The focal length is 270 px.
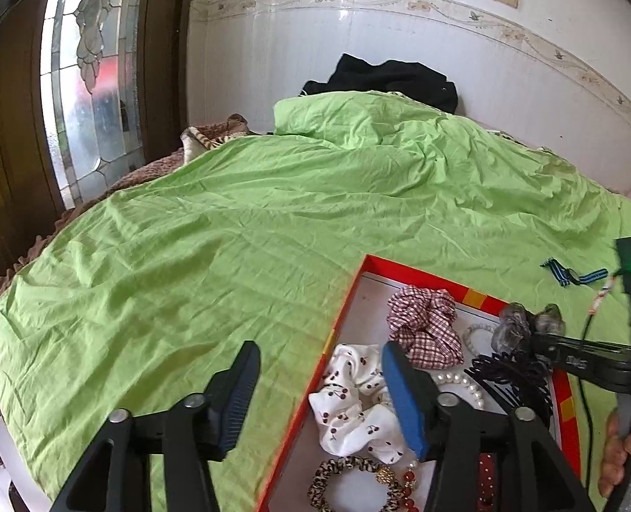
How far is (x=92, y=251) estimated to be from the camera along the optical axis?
257mm

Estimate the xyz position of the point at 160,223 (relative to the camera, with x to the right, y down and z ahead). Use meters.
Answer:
(-0.200, -0.045, 0.312)

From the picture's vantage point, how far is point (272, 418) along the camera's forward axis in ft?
0.55

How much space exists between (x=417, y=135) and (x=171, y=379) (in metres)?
0.59

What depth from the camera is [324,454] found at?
144 millimetres

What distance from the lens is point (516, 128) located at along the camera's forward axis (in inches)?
24.39

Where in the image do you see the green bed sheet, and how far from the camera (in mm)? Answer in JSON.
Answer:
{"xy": [236, 228], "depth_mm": 325}

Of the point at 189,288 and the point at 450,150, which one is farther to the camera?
the point at 450,150

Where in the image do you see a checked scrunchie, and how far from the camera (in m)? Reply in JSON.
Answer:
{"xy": [427, 326], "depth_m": 0.225}

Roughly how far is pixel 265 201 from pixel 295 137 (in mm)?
254

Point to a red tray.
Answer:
[347, 317]

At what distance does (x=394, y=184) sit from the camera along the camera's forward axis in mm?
490

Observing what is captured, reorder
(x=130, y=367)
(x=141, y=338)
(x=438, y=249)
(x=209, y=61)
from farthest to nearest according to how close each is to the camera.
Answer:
(x=209, y=61) > (x=438, y=249) > (x=141, y=338) > (x=130, y=367)

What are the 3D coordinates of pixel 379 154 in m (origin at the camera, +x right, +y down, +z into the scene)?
(0.120, -0.196, 0.489)

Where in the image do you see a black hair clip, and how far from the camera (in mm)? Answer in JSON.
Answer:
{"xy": [511, 379], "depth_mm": 172}

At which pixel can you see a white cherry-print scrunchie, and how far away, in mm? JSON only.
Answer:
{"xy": [351, 406], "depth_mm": 148}

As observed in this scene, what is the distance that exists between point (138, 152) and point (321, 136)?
2.242 feet

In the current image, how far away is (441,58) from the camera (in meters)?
0.60

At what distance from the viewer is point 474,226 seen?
0.44 meters

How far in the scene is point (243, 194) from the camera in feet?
1.38

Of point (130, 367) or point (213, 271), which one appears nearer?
point (130, 367)

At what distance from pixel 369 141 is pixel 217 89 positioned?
0.75m

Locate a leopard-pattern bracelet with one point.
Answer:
(351,494)
